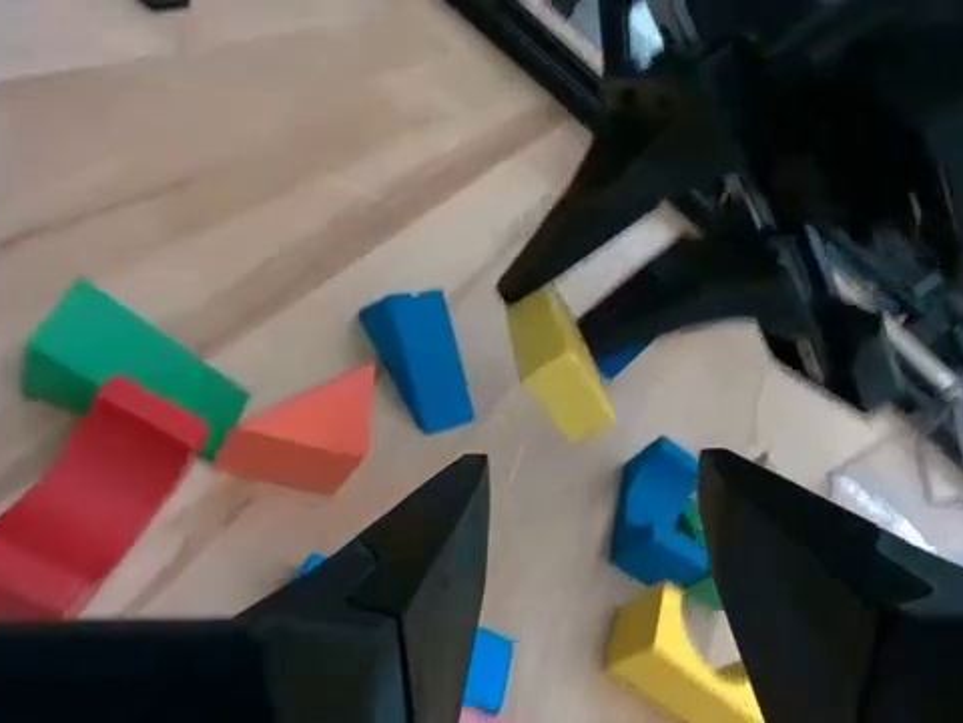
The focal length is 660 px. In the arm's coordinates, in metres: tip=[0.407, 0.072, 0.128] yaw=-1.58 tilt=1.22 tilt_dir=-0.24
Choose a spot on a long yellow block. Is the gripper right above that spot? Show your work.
Long yellow block: pixel (552, 354)
Going straight down, the gripper lands at: (312, 705)
Gap right in the image ≈ 0.010 m
Gap up in the image ≈ 0.054 m
Image right, in the arm's axes = (cos(yaw), sin(yaw)) = (cos(-1.58), sin(-1.58)) = (-0.009, -1.000)
Image up, in the arm's axes = (-sin(yaw), cos(yaw)) = (1.000, -0.009)
Move = gap right × image right + gap up × image up = 0.010 × (-0.009, -1.000) + 0.054 × (1.000, -0.009) = (0.054, -0.010) m
Goal = tip + move = (0.407, 0.072) + (0.054, -0.010) = (0.461, 0.062) m
Length of the move = √(0.054² + (-0.010)²) = 0.055 m
Lined up (within 0.02 m)? 0.055 ≥ 0.02, so no
